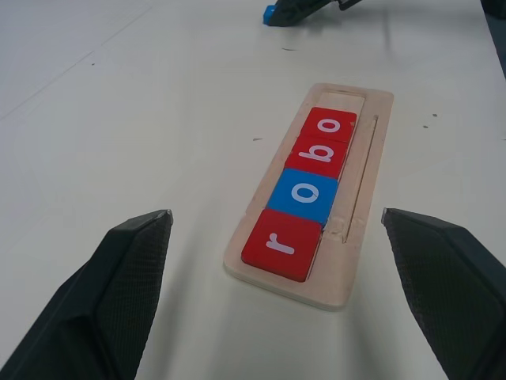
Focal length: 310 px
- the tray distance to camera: 15.6 centimetres
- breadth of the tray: 5.6 centimetres
